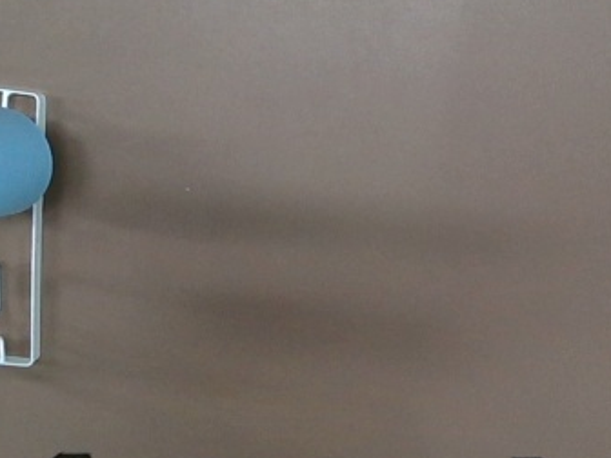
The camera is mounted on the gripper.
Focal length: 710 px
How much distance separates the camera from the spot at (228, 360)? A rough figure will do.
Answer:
603 mm
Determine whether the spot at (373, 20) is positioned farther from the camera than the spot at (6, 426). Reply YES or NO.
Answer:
NO
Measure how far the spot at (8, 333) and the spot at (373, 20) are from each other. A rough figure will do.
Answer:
396 mm
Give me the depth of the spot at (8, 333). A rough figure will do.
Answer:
609 mm
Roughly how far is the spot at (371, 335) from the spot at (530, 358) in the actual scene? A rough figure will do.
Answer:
135 mm
